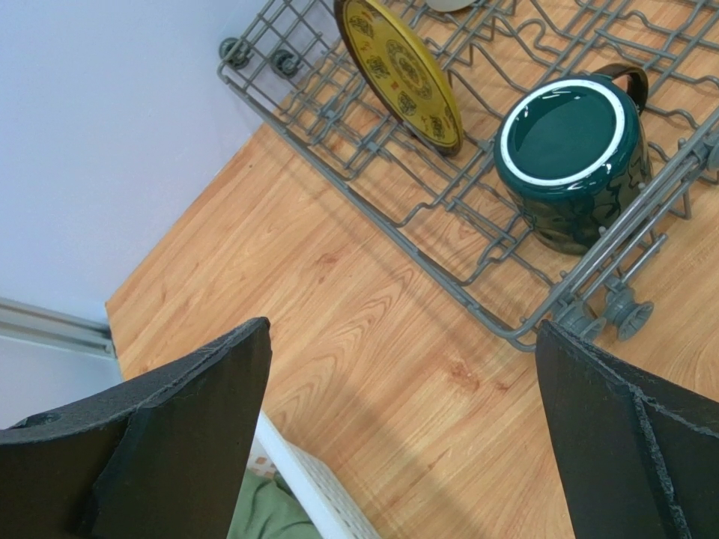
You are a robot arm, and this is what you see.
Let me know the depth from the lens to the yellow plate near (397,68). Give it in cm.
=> 38.8 cm
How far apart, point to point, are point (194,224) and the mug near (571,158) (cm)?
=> 48.4 cm
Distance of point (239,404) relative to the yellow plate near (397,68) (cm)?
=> 33.4 cm
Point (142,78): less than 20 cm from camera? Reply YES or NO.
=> NO
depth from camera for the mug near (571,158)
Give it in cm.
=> 25.9 cm
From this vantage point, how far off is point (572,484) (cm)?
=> 11.0 cm
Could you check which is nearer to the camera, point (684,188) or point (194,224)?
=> Point (684,188)
